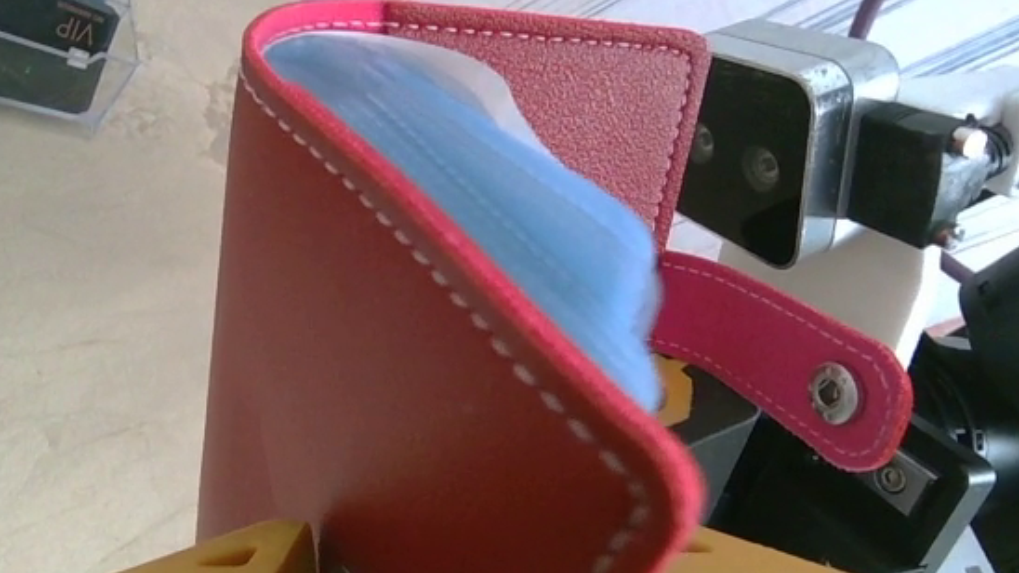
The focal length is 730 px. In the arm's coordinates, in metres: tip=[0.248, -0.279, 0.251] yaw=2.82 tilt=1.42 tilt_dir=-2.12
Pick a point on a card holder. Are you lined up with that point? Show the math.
Card holder: pixel (413, 395)
Going straight down, the gripper lands: below the picture
Gap right in the picture ≈ -0.030 m
Gap up in the picture ≈ -0.004 m
Picture right, in the arm's axes = (cos(yaw), sin(yaw)) = (cos(2.82), sin(2.82)) = (-0.949, 0.316)
Picture up, in the arm's axes = (-sin(yaw), cos(yaw)) = (-0.316, -0.949)
Move = gap right × picture right + gap up × picture up = -0.030 × (-0.949, 0.316) + (-0.004) × (-0.316, -0.949) = (0.030, -0.006) m
Goal = tip + move = (0.248, -0.279) + (0.030, -0.006) = (0.278, -0.285) m
Distance to move = √(0.030² + (-0.006)²) = 0.031 m
Lined up (within 0.02 m)? 0.031 ≥ 0.02, so no
